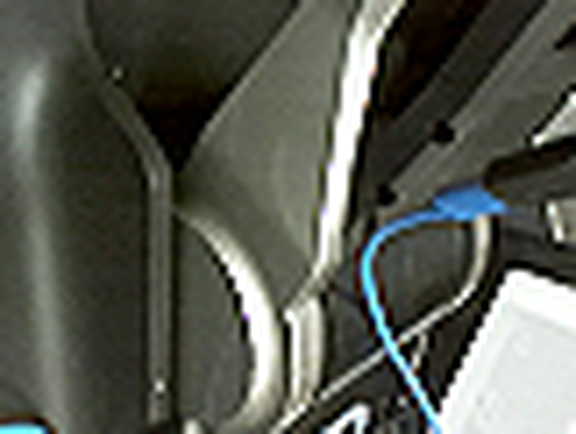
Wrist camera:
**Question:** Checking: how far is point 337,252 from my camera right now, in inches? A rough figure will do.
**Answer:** About 10 in.

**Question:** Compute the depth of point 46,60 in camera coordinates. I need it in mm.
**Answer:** Maybe 246 mm.

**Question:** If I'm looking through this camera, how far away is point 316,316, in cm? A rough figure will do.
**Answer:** 25 cm from the camera.

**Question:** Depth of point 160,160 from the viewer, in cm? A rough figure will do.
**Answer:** 25 cm or so.

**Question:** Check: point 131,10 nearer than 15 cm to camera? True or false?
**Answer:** False.

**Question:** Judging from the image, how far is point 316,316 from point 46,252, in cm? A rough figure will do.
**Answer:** About 11 cm.

